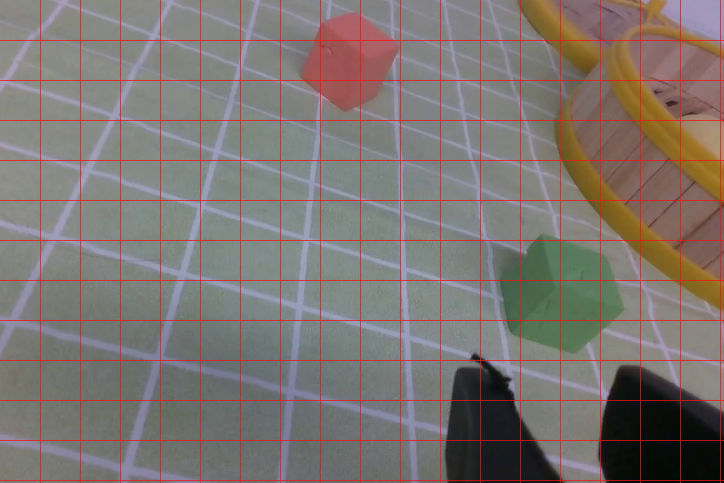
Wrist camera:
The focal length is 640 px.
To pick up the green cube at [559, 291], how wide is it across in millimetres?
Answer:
54mm.
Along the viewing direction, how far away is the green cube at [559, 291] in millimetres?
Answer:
271mm.
